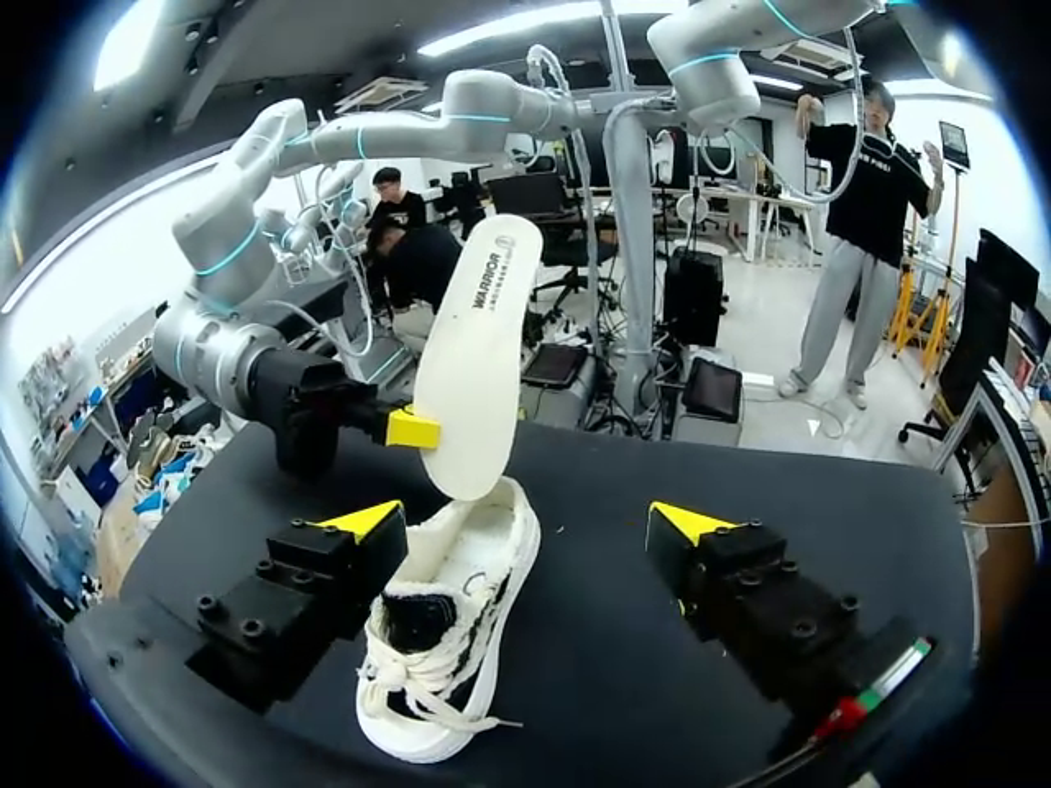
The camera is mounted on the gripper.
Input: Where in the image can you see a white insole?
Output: <475, 361>
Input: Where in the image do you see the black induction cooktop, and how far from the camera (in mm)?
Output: not in this picture
